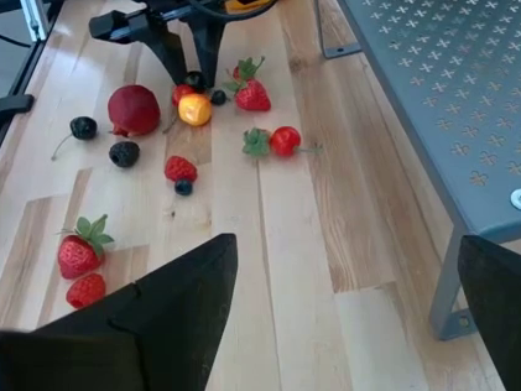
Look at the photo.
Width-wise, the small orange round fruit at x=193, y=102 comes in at 3 centimetres.
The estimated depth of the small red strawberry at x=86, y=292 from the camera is 29 centimetres.
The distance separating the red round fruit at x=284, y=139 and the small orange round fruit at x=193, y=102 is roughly 10 centimetres.
